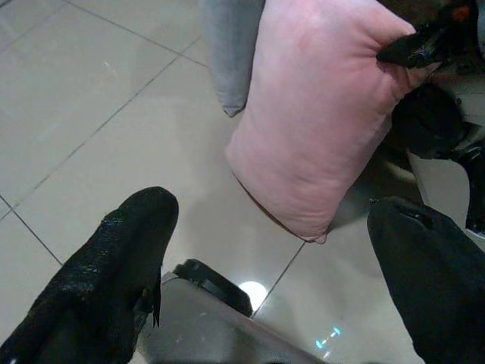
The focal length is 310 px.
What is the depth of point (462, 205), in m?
0.383
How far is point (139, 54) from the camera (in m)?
0.855
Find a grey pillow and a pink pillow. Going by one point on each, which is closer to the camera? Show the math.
Grey pillow: pixel (229, 20), depth: about 54.1 cm
Pink pillow: pixel (312, 128), depth: about 40.5 cm
Compare the depths: 40.5 < 54.1
Answer: pink pillow
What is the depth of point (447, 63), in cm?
29.8
